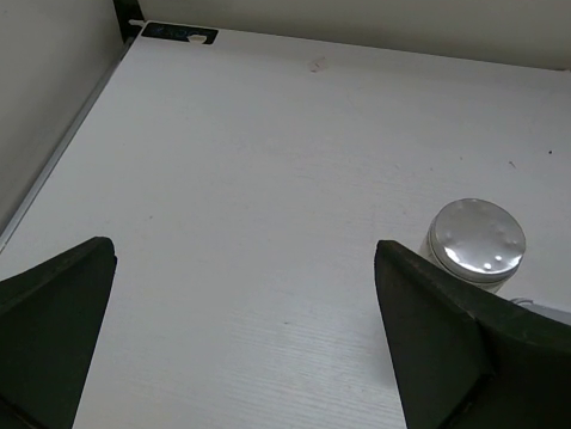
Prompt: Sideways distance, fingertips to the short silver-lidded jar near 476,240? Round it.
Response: 14 centimeters to the right, approximately.

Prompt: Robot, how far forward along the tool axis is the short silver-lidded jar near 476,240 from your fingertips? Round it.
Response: Roughly 9 centimeters.

